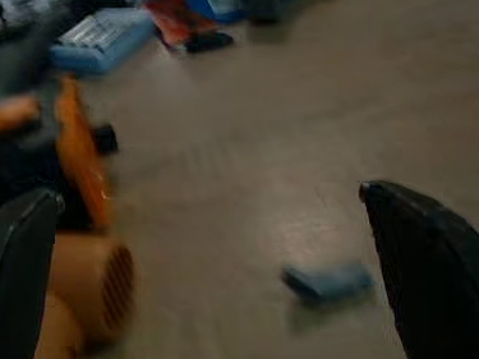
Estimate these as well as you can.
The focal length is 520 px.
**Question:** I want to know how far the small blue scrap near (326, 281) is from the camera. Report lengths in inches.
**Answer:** 8.5 inches

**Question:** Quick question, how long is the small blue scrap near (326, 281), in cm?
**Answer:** 3.6 centimetres

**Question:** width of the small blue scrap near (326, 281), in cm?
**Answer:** 1.6 centimetres

